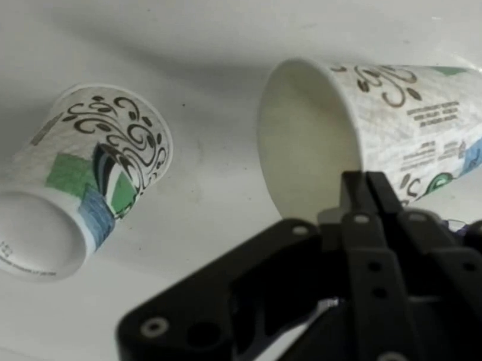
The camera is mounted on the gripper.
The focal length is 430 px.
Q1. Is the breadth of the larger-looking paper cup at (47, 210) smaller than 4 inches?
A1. yes

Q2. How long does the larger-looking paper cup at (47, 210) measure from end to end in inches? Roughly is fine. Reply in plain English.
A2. 5 inches or so.

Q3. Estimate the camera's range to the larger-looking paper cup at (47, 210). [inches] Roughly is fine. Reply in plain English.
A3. It's 8 inches away.

